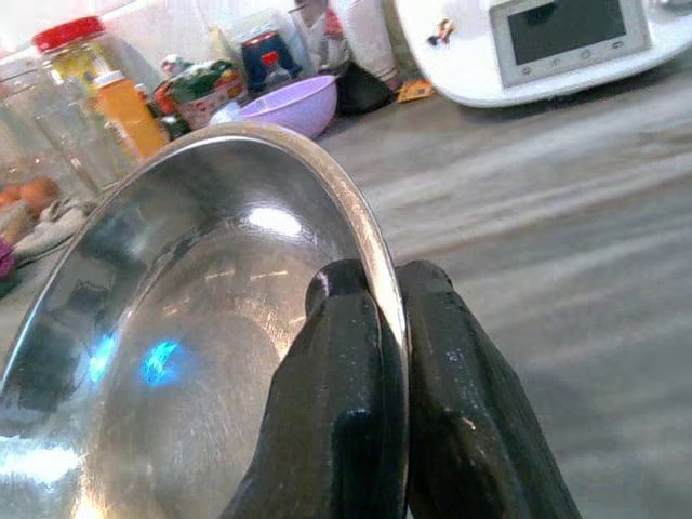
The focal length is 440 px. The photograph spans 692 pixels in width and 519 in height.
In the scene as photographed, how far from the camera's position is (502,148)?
13.93 inches

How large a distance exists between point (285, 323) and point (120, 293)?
80mm

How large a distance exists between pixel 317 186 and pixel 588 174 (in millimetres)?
237

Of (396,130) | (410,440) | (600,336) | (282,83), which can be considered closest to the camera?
(410,440)

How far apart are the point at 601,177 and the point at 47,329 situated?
0.989 ft

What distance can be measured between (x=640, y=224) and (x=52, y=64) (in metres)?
0.783

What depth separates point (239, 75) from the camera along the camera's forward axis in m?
0.632

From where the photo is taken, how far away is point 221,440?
5.22 inches

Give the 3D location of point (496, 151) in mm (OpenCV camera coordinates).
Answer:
(122, -82, 354)

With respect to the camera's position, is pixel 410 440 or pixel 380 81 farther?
pixel 380 81

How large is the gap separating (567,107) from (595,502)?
345mm

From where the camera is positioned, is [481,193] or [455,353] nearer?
[455,353]

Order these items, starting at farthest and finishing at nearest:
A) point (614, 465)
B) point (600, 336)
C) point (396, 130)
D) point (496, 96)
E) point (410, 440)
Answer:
point (396, 130)
point (496, 96)
point (600, 336)
point (614, 465)
point (410, 440)

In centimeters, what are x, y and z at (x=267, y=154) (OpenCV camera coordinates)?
(-2.2, -2.8, 12.4)

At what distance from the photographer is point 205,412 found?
141mm

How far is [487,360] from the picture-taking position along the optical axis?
0.214ft

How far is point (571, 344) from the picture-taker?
17.6cm

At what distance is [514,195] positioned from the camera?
288mm

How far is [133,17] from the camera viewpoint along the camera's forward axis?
2.166 ft

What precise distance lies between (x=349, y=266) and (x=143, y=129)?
59.4 cm

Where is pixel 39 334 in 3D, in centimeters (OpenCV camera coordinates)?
(-11.4, 3.0, 16.1)

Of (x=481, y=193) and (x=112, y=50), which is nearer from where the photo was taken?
(x=481, y=193)

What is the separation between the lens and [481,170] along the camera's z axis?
1.097 ft
